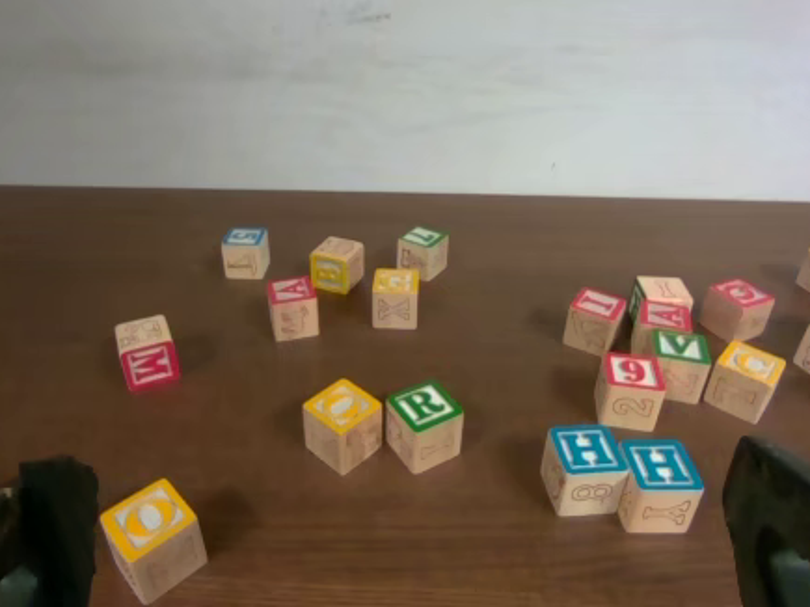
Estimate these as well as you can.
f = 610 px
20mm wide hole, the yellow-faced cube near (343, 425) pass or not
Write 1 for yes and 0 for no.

0

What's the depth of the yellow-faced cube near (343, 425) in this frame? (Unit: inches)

12.0in

